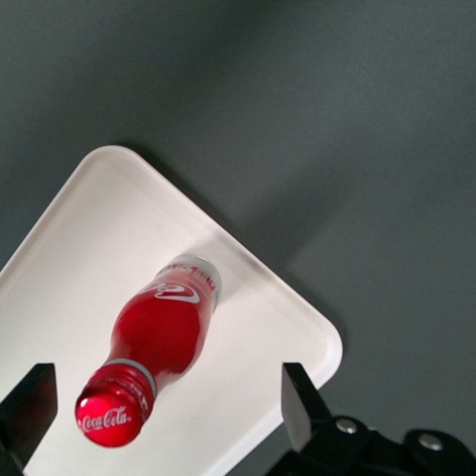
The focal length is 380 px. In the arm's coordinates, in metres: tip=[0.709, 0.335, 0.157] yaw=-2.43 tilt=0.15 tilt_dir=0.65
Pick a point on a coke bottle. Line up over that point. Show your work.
Coke bottle: at (166, 332)
Spot straight below the gripper: (181, 335)
Gap right in the image ≈ -0.007 m
Gap up in the image ≈ 0.002 m
Image right, in the arm's axes = (cos(yaw), sin(yaw)) = (cos(-2.43), sin(-2.43)) = (-0.757, -0.653)
Image up, in the arm's axes = (-sin(yaw), cos(yaw)) = (0.653, -0.757)
Move = gap right × image right + gap up × image up = -0.007 × (-0.757, -0.653) + 0.002 × (0.653, -0.757) = (0.007, 0.003) m
Target = tip + move = (0.709, 0.335) + (0.007, 0.003) = (0.716, 0.338) m
Distance to move = √(0.007² + 0.003²) = 0.008 m
Lined up already (within 0.02 m)? 0.008 < 0.02, so yes
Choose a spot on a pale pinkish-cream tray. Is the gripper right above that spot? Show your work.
Pale pinkish-cream tray: at (45, 297)
Spot straight below the gripper: (181, 335)
Gap right in the image ≈ -0.144 m
Gap up in the image ≈ -0.018 m (measured parallel to the ground, though from here the point appears above the landing spot)
Image right, in the arm's axes = (cos(yaw), sin(yaw)) = (cos(-2.43), sin(-2.43)) = (-0.757, -0.653)
Image up, in the arm's axes = (-sin(yaw), cos(yaw)) = (0.653, -0.757)
Move = gap right × image right + gap up × image up = -0.144 × (-0.757, -0.653) + (-0.018) × (0.653, -0.757) = (0.097, 0.108) m
Target = tip + move = (0.709, 0.335) + (0.097, 0.108) = (0.806, 0.443) m
Distance to move = √(0.097² + 0.108²) = 0.145 m
Lined up (within 0.02 m)? 0.145 ≥ 0.02, so no
